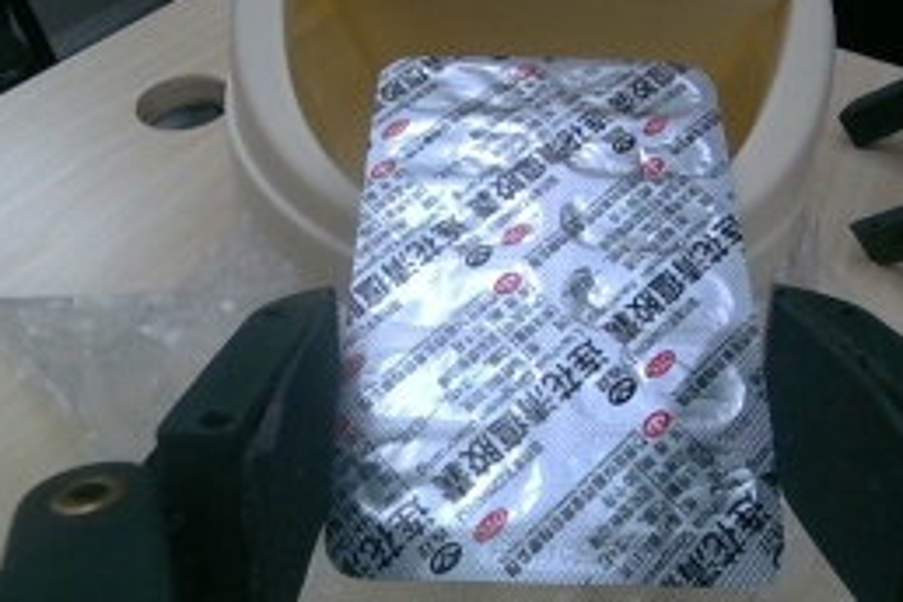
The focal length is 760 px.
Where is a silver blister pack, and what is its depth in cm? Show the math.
Location: (554, 453)
Opposite edges: (350, 315), (756, 326)
Apparent span = sqrt((756 - 350)^2 + (326 - 315)^2) = 406 px
Physical span: about 5.3 cm
Depth = focal length * physical span / apparent span = 760 * 5.3 / 406 = 9.9 cm
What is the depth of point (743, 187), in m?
0.13
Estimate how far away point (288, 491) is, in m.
0.08
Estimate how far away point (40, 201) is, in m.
0.34
